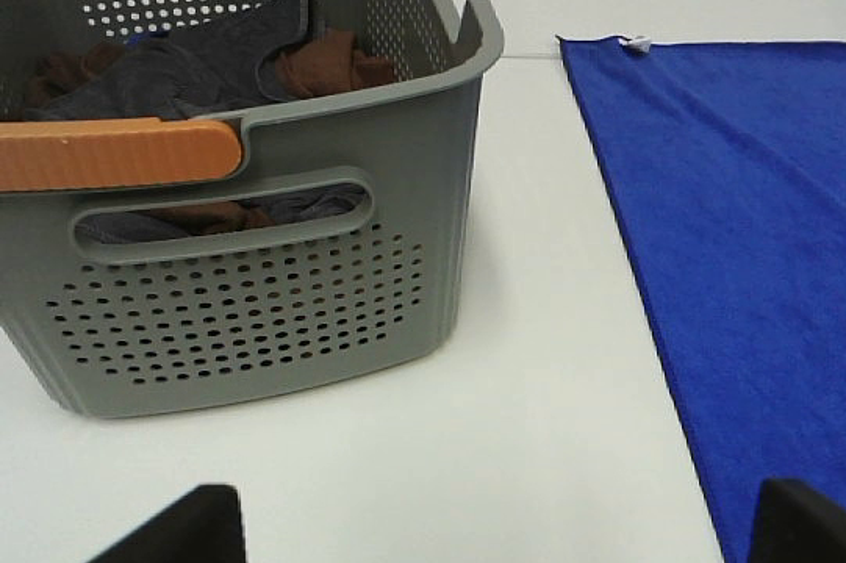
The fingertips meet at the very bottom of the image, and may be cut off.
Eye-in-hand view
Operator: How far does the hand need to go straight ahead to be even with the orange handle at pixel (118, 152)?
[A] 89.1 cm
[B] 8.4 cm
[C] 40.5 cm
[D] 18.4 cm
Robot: [D]
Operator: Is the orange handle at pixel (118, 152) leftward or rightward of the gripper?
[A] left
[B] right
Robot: [A]
